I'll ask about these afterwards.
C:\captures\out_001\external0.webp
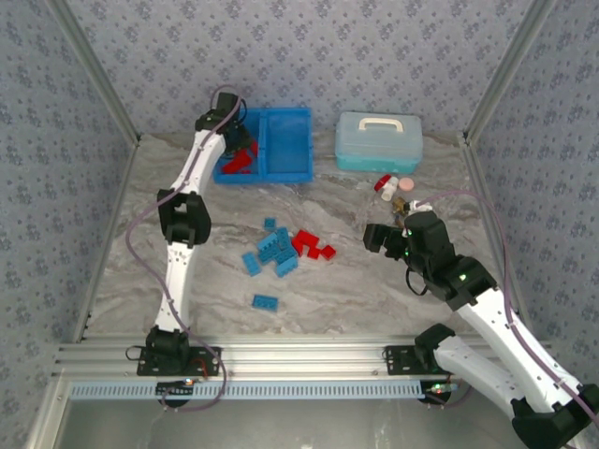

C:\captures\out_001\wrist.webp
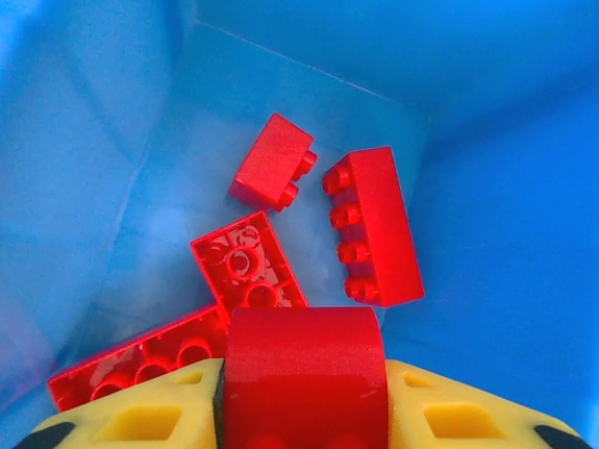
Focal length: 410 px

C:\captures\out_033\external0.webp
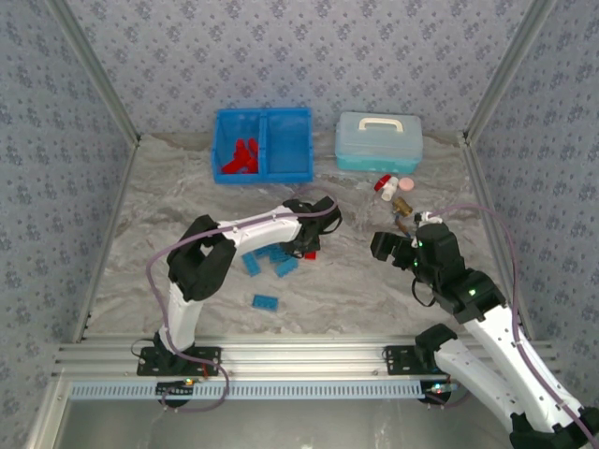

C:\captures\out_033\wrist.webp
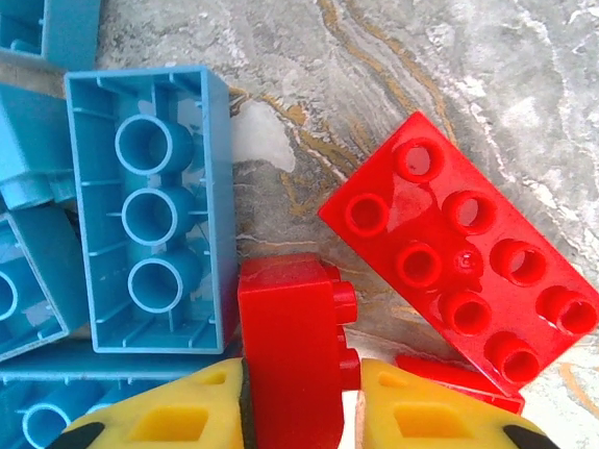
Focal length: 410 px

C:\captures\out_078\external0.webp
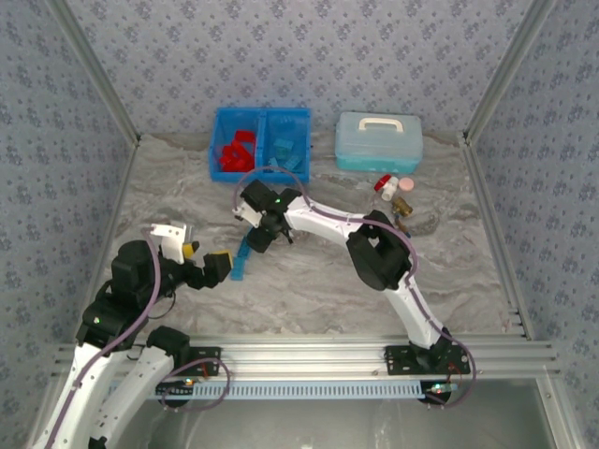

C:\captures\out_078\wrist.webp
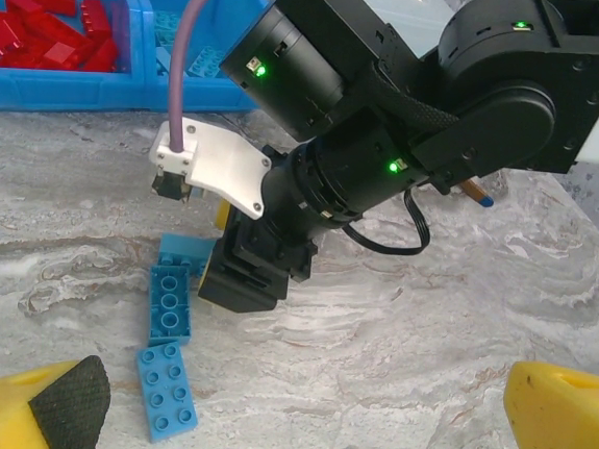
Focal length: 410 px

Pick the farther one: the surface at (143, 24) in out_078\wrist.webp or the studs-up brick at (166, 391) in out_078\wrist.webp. The surface at (143, 24) in out_078\wrist.webp
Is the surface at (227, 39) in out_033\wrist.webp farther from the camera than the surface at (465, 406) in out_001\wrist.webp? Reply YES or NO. YES
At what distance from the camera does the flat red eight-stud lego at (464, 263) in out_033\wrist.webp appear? 4 inches
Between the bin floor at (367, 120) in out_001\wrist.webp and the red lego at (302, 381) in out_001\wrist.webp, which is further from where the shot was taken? The bin floor
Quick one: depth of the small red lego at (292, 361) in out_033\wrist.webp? 3 inches
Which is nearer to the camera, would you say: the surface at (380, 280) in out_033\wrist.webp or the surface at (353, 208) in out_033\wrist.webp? The surface at (353, 208) in out_033\wrist.webp
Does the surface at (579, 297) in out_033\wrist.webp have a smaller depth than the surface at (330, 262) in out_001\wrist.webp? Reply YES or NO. YES
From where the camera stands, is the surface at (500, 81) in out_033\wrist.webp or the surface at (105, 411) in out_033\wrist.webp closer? The surface at (105, 411) in out_033\wrist.webp
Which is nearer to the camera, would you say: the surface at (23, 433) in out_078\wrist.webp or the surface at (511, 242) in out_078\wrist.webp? The surface at (23, 433) in out_078\wrist.webp
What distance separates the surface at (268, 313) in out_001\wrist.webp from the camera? 3 inches
